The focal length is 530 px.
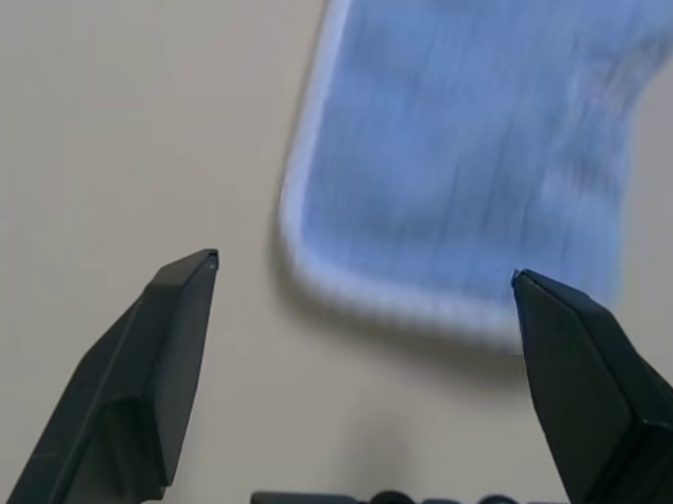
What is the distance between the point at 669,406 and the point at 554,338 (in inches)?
1.08

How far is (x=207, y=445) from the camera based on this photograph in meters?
0.19

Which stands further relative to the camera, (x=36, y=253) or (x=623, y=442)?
(x=36, y=253)

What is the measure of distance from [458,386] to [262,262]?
79mm

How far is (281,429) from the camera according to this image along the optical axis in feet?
0.60

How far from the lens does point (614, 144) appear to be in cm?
15.7

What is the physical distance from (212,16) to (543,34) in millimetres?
109

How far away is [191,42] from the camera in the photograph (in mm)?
182

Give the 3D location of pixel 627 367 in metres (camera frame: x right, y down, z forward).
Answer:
(0.047, 0.019, 0.087)

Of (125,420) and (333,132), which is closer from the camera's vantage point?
(125,420)

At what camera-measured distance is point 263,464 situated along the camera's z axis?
0.605 feet

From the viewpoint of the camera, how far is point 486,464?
7.09 inches

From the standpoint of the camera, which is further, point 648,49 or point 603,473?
point 648,49

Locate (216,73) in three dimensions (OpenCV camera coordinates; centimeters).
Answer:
(-4.1, -6.2, 18.2)

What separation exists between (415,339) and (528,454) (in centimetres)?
5.3

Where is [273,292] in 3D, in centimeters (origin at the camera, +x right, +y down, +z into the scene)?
(-2.2, 1.4, 18.5)

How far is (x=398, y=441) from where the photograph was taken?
18.2 centimetres

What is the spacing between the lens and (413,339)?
0.18m

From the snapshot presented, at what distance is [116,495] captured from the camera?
0.08 meters

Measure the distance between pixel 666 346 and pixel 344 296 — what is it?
10.9 centimetres

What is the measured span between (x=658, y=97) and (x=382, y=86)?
3.68 inches
